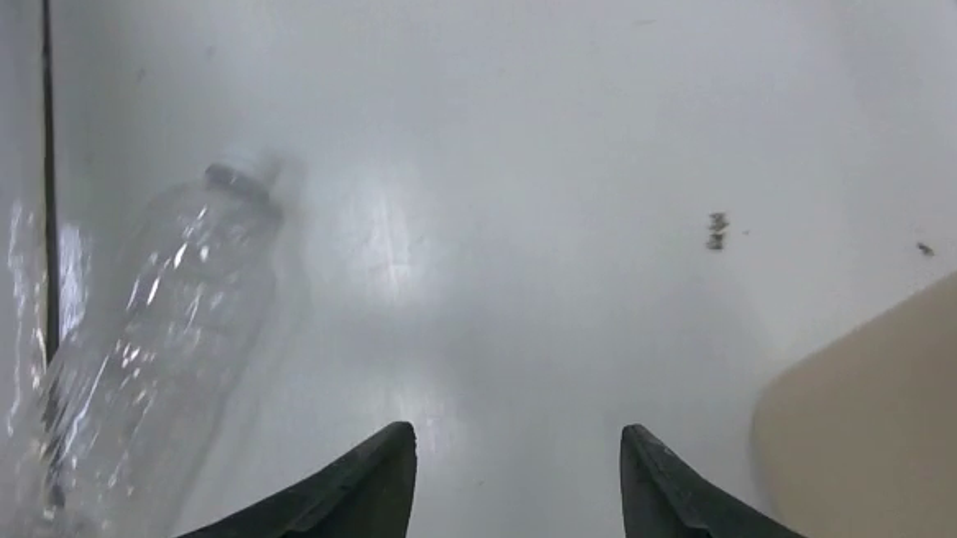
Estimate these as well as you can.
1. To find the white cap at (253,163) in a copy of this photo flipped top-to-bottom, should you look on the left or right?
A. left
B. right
A
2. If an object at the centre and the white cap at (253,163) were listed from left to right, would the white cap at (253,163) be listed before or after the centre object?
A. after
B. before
B
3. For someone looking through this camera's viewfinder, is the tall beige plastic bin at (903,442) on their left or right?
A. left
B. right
B
